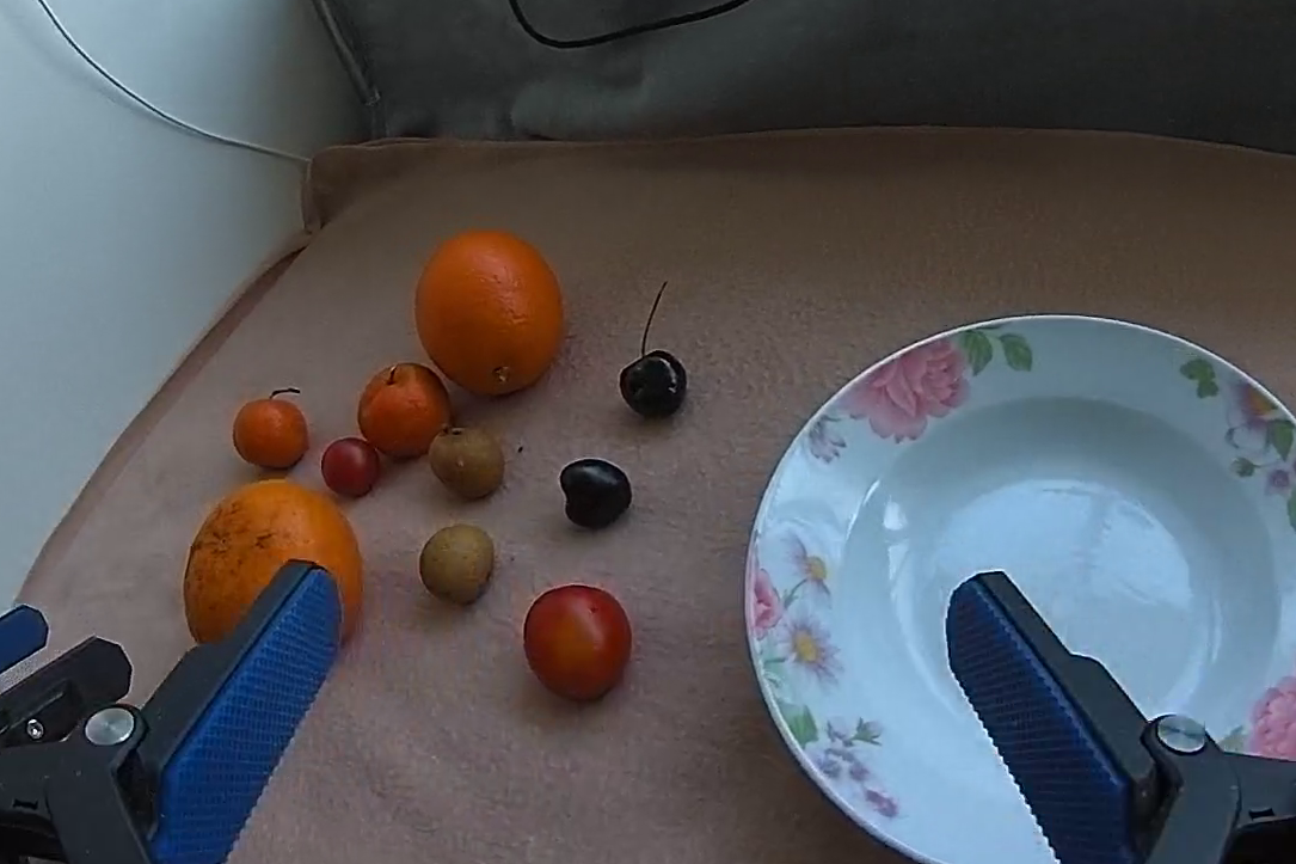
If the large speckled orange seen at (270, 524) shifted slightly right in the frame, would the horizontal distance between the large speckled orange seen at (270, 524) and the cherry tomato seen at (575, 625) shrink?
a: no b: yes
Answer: b: yes
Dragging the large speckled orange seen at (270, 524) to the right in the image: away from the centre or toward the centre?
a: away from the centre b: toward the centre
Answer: b: toward the centre
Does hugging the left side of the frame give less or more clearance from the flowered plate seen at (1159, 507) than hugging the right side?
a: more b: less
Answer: a: more
